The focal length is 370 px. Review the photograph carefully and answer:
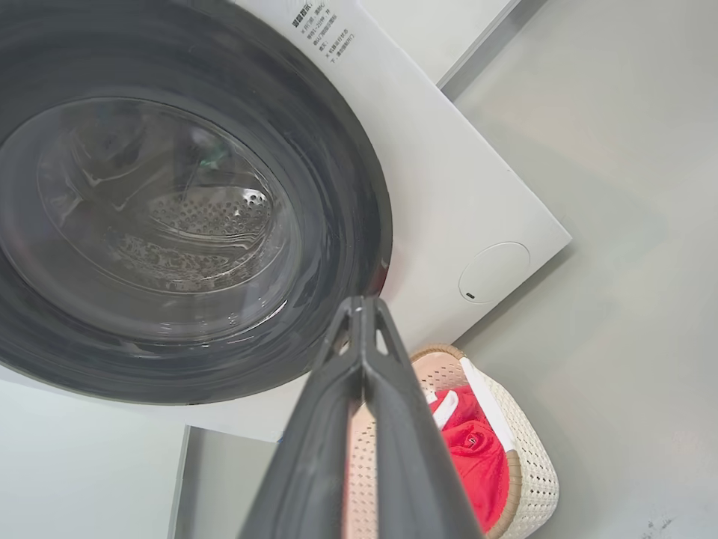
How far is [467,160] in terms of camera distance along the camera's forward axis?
0.419 meters

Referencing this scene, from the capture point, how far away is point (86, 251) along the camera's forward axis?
433 millimetres

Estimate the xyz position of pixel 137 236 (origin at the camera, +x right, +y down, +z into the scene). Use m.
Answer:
(-0.260, -0.037, 0.448)

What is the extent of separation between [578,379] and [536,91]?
64.2cm

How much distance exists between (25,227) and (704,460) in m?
0.713

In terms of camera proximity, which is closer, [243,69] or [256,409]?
[243,69]

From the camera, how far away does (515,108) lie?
2.727ft

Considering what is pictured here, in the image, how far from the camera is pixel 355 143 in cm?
36.0

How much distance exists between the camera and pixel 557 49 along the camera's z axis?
818 millimetres

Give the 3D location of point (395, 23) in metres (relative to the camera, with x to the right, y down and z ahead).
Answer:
(0.076, -0.510, 0.796)

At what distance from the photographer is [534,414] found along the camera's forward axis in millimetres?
466

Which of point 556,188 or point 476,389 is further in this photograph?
point 556,188

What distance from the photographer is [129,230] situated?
441 mm

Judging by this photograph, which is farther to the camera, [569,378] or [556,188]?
[556,188]

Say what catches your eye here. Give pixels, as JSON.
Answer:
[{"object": "laundry basket", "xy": [529, 457]}]

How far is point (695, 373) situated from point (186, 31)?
1.870 feet

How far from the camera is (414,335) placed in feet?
1.804

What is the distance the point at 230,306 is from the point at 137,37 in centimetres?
29.5
